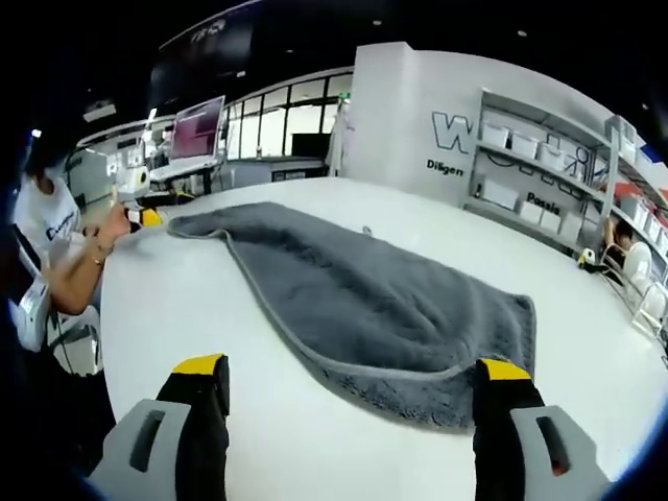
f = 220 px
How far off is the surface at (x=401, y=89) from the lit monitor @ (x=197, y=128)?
roughly 251.4cm
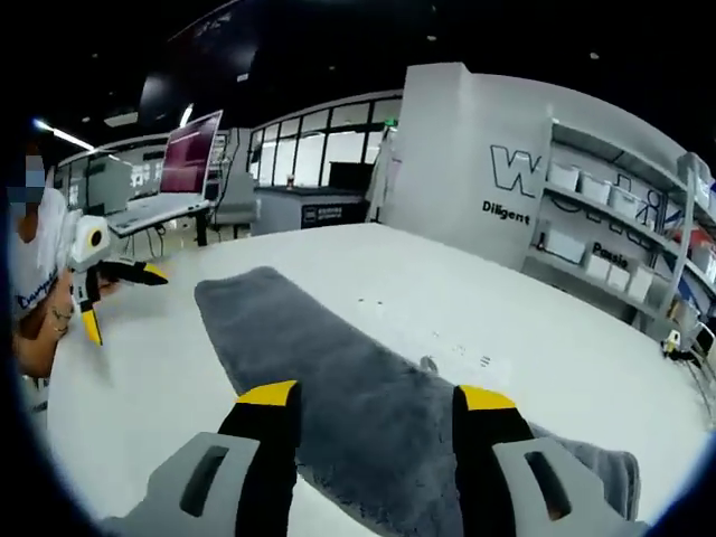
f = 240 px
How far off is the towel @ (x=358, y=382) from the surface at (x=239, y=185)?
roughly 282.0cm
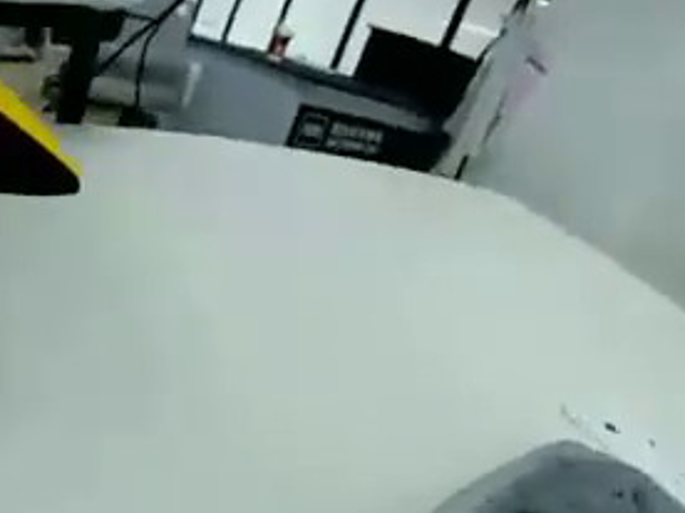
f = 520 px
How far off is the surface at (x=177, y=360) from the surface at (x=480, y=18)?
roughly 365.5cm
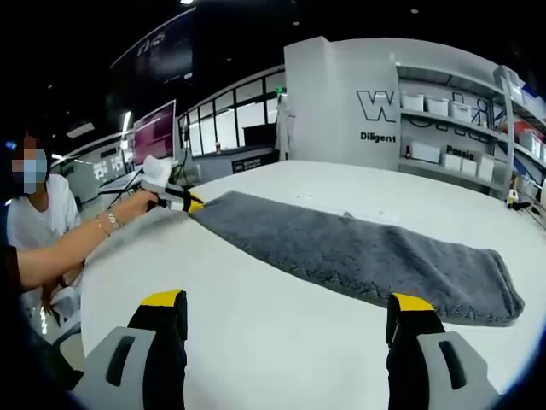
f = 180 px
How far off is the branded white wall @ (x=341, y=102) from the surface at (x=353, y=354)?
roughly 274.3cm
